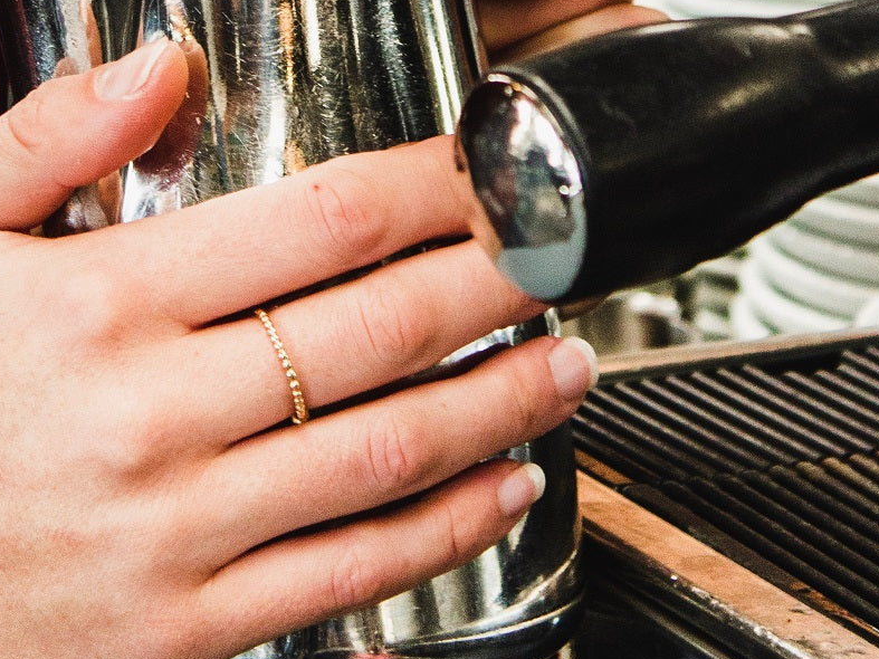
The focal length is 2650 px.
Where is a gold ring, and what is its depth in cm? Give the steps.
Position in the image: (286, 368)
Edges: (260, 306), (306, 421)
Size in pixels = √((306 - 260)² + (421 - 306)²) = 124 px
Real size ≈ 1.9 cm
Distance from the camera = focal length · real size / size in pixels = 2650 · 1.9 / 124 = 40.6 cm
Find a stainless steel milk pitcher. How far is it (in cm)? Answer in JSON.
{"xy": [264, 122], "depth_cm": 40.9}
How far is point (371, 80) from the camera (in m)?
0.413
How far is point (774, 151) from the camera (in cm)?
34.5
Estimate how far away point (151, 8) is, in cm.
40.7
